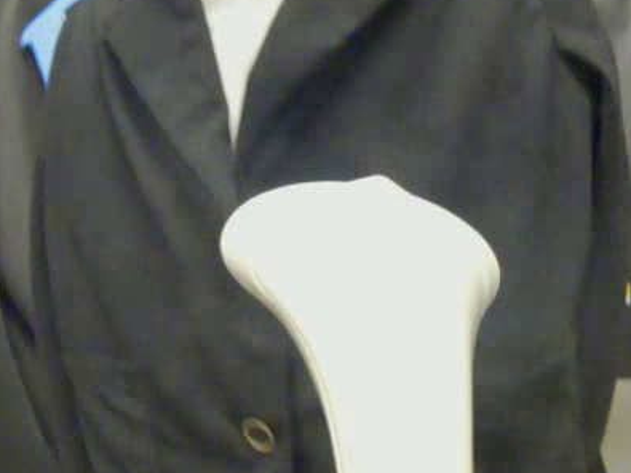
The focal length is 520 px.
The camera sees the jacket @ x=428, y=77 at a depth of 289 mm.
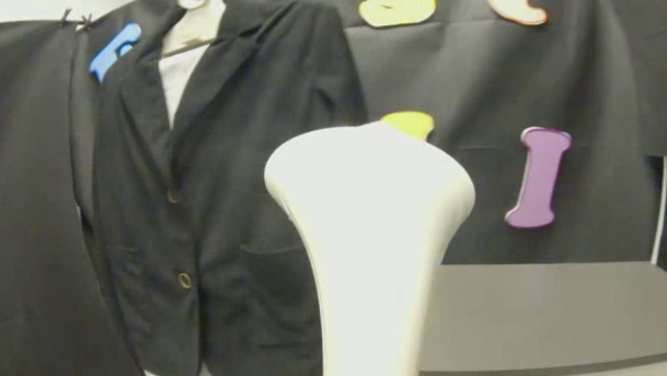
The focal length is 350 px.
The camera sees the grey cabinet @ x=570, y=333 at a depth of 297 mm.
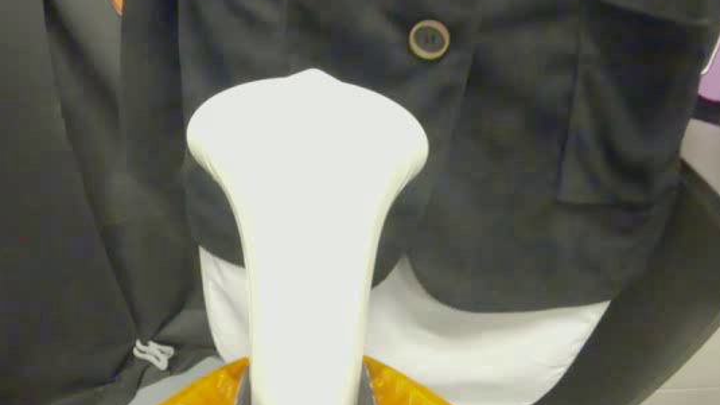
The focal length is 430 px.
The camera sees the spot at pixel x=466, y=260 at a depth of 290 mm.
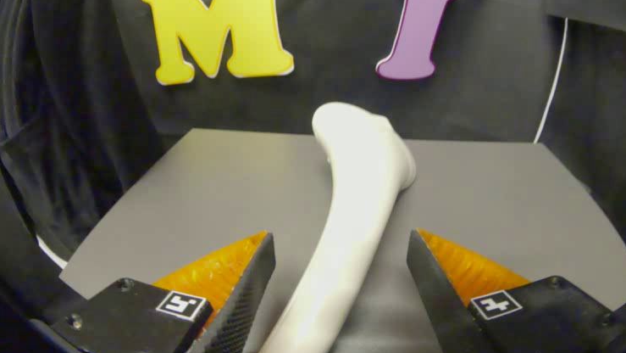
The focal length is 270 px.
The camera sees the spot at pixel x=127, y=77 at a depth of 243 mm.
